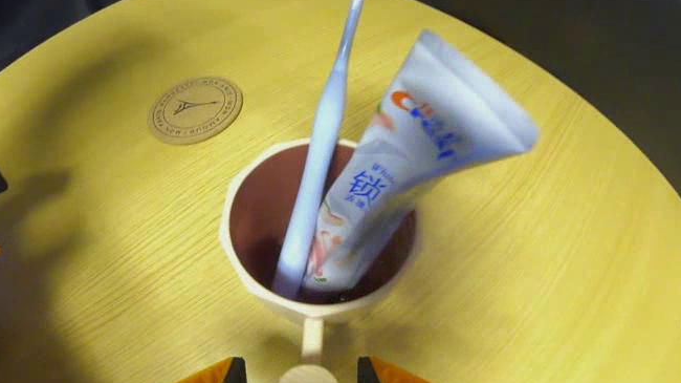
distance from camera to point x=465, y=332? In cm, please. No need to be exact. That's 18 centimetres.
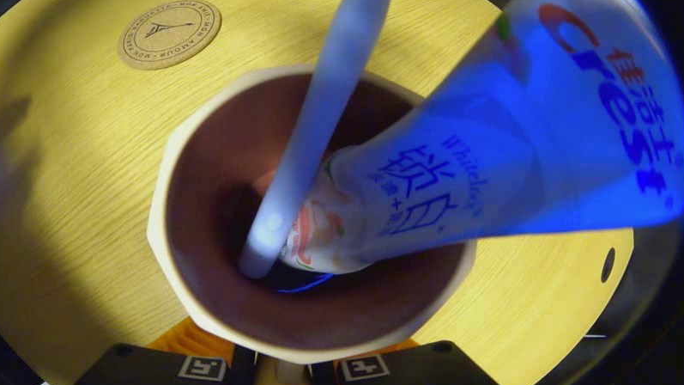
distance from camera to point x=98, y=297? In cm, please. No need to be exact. That's 11 centimetres.
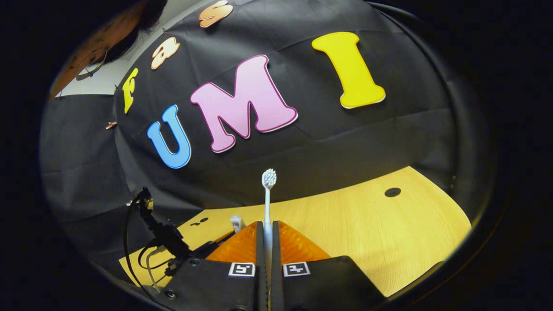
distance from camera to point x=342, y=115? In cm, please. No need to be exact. That's 42 centimetres.
